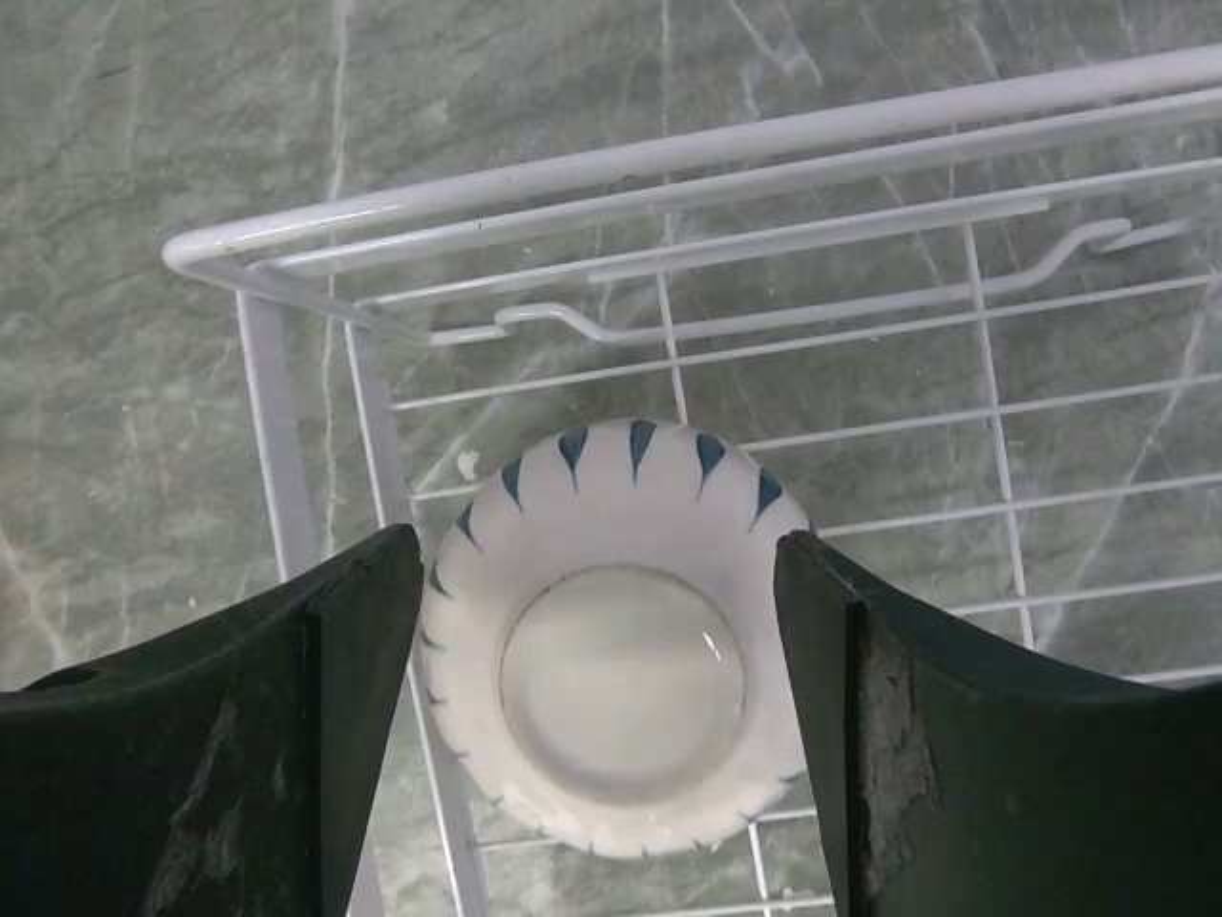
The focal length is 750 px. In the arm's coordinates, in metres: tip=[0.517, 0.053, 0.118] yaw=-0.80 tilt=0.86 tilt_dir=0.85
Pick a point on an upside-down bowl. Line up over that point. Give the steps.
Upside-down bowl: pixel (621, 652)
Where the gripper would land: (616, 529)
Gap right in the image ≈ 0.001 m
Gap up in the image ≈ -0.026 m
Image right, in the arm's axes = (cos(yaw), sin(yaw)) = (cos(-0.80), sin(-0.80)) = (0.697, -0.717)
Image up, in the arm's axes = (-sin(yaw), cos(yaw)) = (0.717, 0.697)
Move = gap right · image right + gap up · image up = 0.001 · (0.697, -0.717) + (-0.026) · (0.717, 0.697) = (-0.018, -0.019) m
Target = tip + move = (0.517, 0.053) + (-0.018, -0.019) = (0.499, 0.034) m
Length of the move = √((-0.018)² + (-0.019)²) = 0.026 m
Lined up to begin with (within 0.02 m)? 0.026 ≥ 0.02, so no
